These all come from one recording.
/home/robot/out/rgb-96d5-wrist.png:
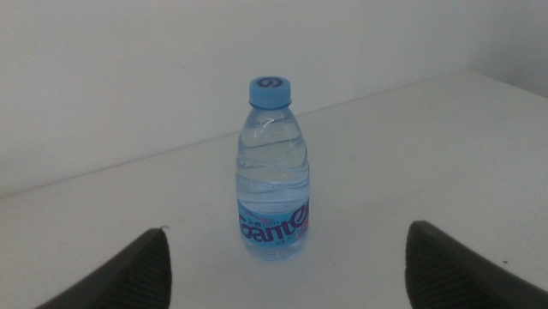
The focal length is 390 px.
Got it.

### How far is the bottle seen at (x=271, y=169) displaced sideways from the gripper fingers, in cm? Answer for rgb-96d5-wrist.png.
left: 0.6

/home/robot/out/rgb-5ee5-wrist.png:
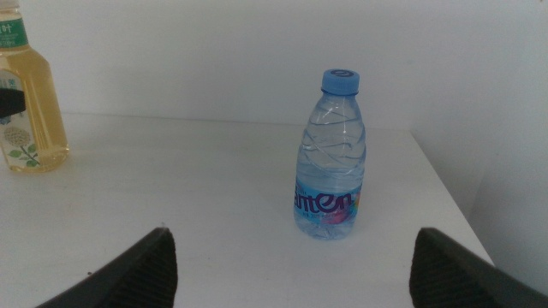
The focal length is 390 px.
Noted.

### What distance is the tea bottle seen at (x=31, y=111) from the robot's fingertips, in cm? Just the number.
44.3

